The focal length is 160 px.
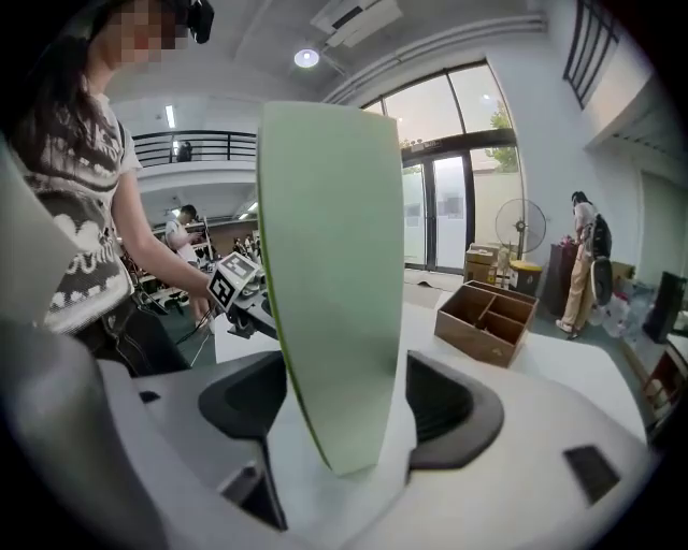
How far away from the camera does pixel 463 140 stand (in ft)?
6.668

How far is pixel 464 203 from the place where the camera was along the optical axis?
96.51 inches

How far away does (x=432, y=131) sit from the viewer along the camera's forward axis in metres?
2.388

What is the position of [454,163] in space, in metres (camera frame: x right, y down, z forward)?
(2.085, -2.028, 2.368)

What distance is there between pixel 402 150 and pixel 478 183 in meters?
1.690

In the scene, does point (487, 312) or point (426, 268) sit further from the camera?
point (426, 268)

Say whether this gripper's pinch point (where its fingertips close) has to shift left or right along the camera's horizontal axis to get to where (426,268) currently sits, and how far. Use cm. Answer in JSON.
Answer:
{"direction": "right", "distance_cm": 180.5}

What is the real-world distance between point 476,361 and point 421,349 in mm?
122

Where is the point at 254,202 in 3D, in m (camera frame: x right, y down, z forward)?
(-2.857, -2.199, 4.572)

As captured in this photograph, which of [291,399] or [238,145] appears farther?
[238,145]

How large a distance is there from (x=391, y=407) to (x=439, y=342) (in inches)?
8.20

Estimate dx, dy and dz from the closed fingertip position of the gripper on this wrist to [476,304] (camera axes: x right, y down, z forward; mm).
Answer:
(351, 34, 238)

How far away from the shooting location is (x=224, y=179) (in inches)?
104.55

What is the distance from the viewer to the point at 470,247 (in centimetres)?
226.6

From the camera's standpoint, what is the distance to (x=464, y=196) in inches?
94.99

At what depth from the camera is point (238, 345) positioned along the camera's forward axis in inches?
15.45

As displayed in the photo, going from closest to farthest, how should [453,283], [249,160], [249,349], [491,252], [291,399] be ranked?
1. [291,399]
2. [249,349]
3. [491,252]
4. [453,283]
5. [249,160]

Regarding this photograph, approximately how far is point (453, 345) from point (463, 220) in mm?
3191

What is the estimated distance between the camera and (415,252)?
3431mm

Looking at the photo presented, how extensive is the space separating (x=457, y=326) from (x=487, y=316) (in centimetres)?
7.1

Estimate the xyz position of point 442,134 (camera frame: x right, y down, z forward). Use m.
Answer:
(1.920, -2.656, 2.293)

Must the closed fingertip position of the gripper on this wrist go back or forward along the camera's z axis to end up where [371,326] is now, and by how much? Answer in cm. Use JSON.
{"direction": "back", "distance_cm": 3.6}

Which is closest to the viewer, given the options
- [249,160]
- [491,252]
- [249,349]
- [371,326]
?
[371,326]

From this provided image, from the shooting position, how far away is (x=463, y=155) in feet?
7.115

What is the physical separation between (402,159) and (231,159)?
3.785 m

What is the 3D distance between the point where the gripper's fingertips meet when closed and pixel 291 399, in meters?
0.227

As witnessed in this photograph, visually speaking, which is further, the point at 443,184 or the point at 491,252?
the point at 443,184
